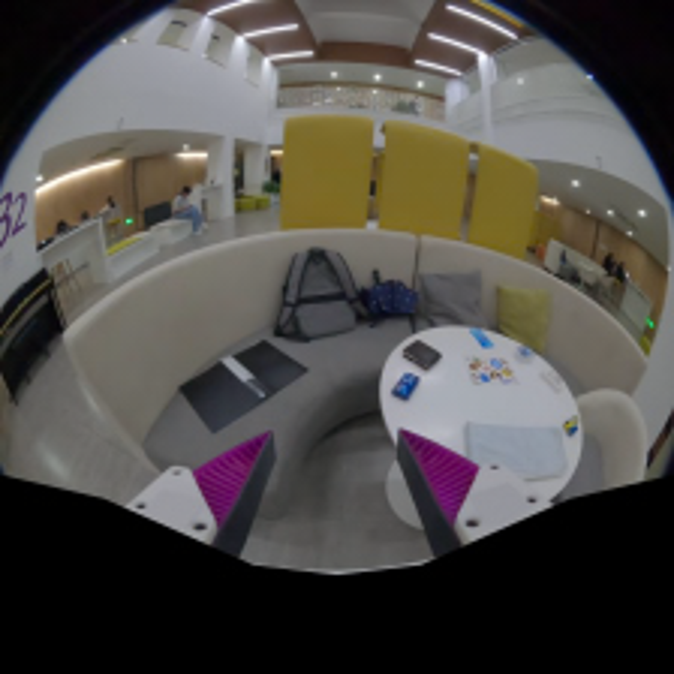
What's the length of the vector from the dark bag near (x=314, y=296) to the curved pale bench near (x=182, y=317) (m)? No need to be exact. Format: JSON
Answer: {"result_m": 0.7}
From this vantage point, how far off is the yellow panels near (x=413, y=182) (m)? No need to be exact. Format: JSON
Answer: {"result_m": 1.4}
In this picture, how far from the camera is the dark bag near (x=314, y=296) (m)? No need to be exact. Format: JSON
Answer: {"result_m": 1.3}
